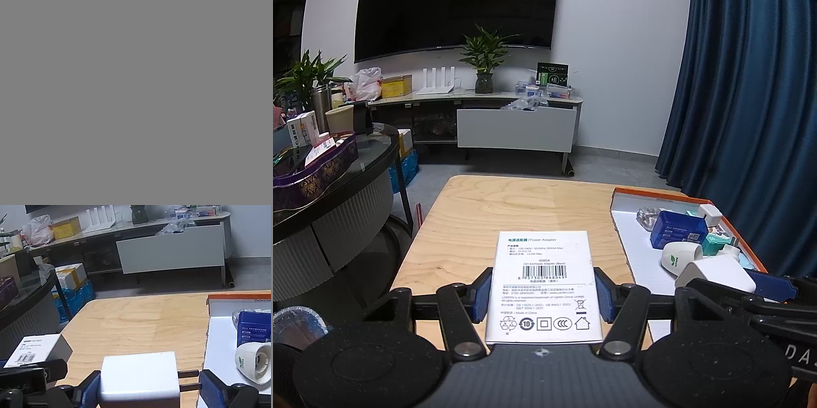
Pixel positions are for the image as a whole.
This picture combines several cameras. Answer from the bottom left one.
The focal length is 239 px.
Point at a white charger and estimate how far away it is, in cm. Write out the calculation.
Location: (138, 385)
Edges: (99, 387), (178, 383)
Size in the image = √((178 - 99)² + (387 - 383)²) = 79 px
Actual size ≈ 4.3 cm
Depth = focal length · actual size / size in the image = 239 · 4.3 / 79 = 13.0 cm
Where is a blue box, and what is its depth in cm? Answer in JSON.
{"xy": [265, 329], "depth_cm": 32.8}
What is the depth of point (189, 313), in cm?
49.7
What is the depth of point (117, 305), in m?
0.59
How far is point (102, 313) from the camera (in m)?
0.57
